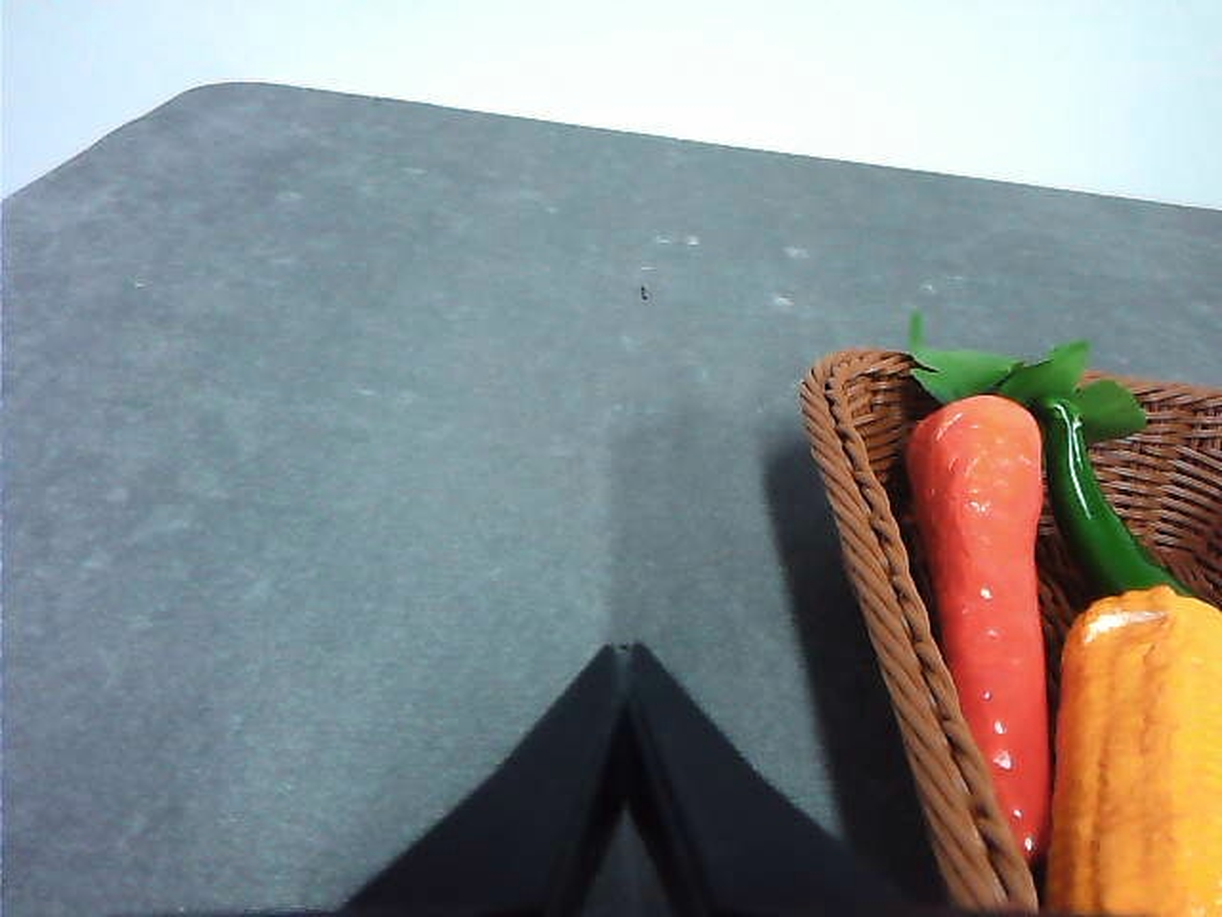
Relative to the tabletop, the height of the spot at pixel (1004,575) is 0.052 m.
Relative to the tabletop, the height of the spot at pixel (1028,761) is 0.037 m.
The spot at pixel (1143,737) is 0.057 m above the tabletop.
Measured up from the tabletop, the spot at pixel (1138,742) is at 0.057 m.
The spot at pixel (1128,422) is 0.059 m above the tabletop.
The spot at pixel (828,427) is 0.067 m above the tabletop.
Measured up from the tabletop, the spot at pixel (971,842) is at 0.063 m.
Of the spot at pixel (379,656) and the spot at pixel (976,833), the spot at pixel (976,833) is higher.
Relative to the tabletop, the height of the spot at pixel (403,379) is 0.000 m.
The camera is 0.212 m above the tabletop.
